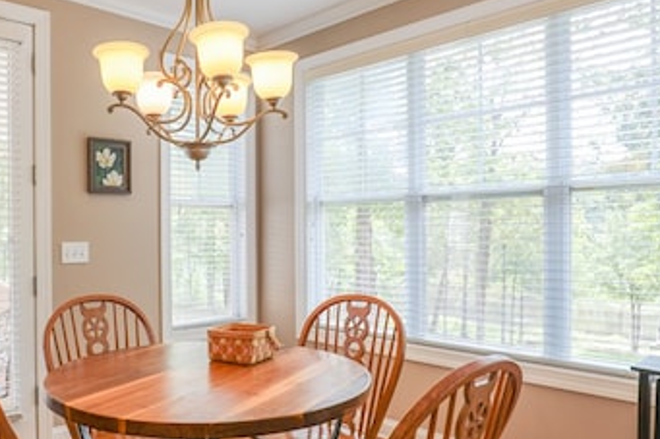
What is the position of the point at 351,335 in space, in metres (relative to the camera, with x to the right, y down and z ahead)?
(0.08, 0.52, 2.66)

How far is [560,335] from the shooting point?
3.00 metres

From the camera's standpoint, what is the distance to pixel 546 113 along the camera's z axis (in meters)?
3.05

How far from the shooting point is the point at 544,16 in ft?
9.97

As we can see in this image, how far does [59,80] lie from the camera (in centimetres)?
313

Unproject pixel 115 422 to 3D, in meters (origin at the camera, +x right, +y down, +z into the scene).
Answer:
(-0.53, 0.50, 1.36)

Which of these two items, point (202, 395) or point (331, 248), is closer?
point (202, 395)

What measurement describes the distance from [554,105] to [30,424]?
3159mm

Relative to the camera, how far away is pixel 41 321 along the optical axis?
2993 mm

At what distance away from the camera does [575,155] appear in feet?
9.72

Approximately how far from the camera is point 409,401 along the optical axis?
352cm

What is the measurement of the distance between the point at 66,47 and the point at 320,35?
5.41ft

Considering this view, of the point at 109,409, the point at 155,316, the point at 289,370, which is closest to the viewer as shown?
the point at 109,409

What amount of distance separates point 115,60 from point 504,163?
2058mm

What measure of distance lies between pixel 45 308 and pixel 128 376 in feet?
4.99

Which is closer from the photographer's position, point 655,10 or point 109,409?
point 109,409

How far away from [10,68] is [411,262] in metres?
2.49

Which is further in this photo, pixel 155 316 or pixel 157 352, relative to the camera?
pixel 155 316

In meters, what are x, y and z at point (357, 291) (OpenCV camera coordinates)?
(0.15, 0.45, 3.75)

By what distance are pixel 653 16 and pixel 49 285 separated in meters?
3.14

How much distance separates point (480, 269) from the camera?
10.6ft

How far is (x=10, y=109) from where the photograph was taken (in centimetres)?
292

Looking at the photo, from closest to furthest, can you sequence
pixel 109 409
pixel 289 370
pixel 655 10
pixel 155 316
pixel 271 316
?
1. pixel 109 409
2. pixel 289 370
3. pixel 655 10
4. pixel 155 316
5. pixel 271 316
